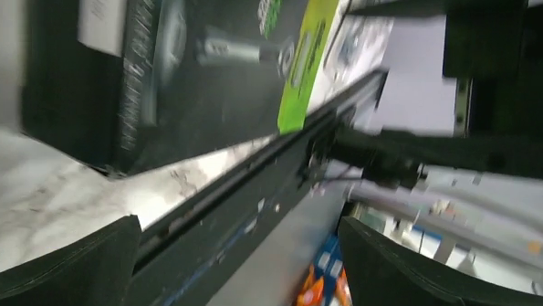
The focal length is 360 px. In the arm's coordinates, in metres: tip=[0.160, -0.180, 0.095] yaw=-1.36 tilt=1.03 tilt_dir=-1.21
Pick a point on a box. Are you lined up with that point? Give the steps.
Box: at (166, 58)
Spot straight below the gripper: (97, 156)
Gap right in the image ~ 0.004 m
Gap up in the image ~ 0.063 m
Image right, in the arm's axes = (cos(yaw), sin(yaw)) = (cos(-1.36), sin(-1.36)) = (0.209, -0.978)
Image up, in the arm's axes = (-sin(yaw), cos(yaw)) = (0.978, 0.209)
Move = gap right * image right + gap up * image up = 0.004 * (0.209, -0.978) + 0.063 * (0.978, 0.209) = (0.062, 0.009) m
New position = tip + move = (0.160, -0.180) + (0.062, 0.009) = (0.222, -0.171) m
Length of the move = sqrt(0.062**2 + 0.009**2) = 0.063 m
Lined up (within 0.02 m)? 0.063 >= 0.02, so no
